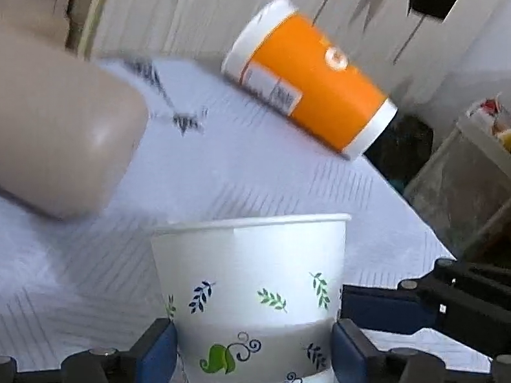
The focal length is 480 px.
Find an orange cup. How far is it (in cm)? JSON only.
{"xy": [315, 83], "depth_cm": 36.8}
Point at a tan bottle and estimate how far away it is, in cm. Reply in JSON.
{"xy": [30, 115], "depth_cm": 19.3}
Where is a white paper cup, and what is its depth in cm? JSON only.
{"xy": [253, 309], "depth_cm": 14.4}
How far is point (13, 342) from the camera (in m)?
0.183
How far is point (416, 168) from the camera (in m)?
1.249
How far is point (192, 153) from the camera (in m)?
0.321
